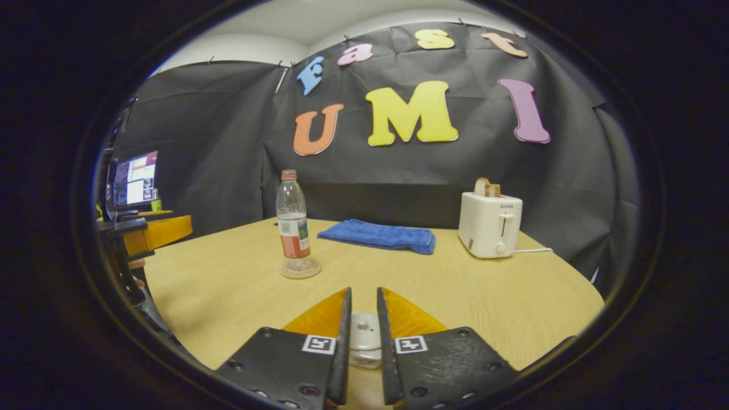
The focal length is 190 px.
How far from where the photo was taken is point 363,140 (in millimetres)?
726

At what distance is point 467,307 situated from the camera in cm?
20.9

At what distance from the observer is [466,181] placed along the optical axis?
0.552 m

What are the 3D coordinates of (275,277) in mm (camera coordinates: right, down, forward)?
(-179, 151, 303)

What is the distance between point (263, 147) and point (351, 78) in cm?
72.2

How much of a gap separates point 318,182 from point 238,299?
0.695 metres

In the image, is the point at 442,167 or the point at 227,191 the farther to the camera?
the point at 227,191

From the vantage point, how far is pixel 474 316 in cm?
18.4

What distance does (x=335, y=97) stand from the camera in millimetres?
782

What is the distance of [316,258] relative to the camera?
0.411 m

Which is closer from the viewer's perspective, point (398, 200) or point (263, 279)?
point (263, 279)

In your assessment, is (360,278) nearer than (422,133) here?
Yes

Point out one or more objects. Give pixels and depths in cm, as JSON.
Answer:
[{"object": "wooden table", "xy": [456, 296], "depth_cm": 24.4}]

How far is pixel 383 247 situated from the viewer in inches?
19.08

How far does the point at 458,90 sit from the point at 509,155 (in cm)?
33.9

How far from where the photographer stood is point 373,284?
0.993ft

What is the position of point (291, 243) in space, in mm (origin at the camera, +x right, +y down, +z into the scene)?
(-141, 72, 317)

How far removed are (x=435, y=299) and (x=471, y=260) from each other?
7.61 inches
